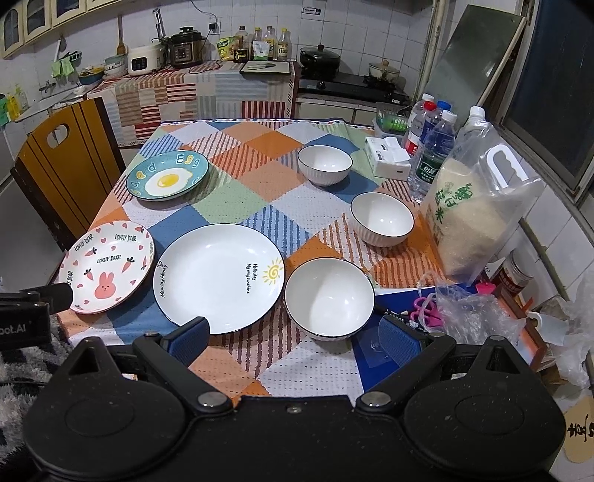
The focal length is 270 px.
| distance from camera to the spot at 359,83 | 144.3 cm |
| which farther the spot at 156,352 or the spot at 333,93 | the spot at 333,93 |
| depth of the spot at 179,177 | 58.5 cm |
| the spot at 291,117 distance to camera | 145.2 cm |
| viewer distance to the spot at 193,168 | 60.3 cm |
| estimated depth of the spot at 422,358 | 7.5 cm |
